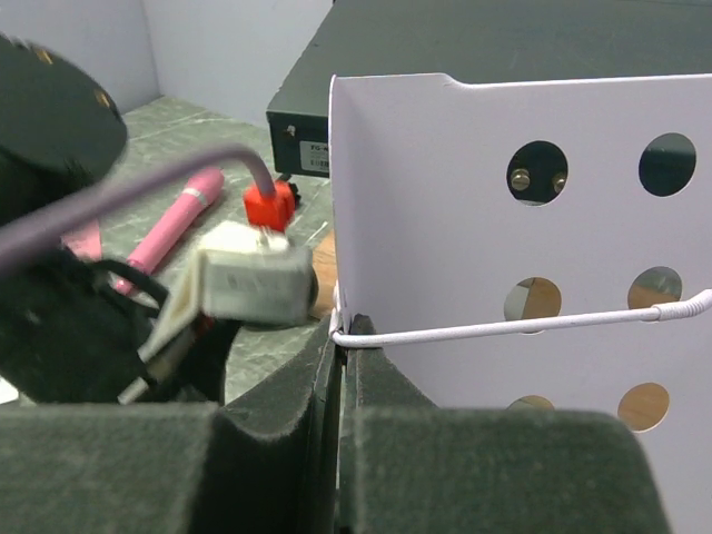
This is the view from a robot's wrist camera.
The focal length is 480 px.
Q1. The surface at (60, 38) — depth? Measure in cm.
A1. Approximately 78.8 cm.

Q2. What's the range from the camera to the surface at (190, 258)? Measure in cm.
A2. The surface at (190, 258) sits about 18.7 cm away.

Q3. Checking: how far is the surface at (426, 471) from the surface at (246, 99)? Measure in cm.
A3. Roughly 91.9 cm in a straight line.

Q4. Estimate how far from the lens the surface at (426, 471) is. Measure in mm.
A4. The camera is 31 mm from the surface at (426, 471).

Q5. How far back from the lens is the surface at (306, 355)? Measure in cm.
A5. Roughly 10.9 cm from the viewpoint.

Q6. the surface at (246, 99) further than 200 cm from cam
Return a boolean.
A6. False

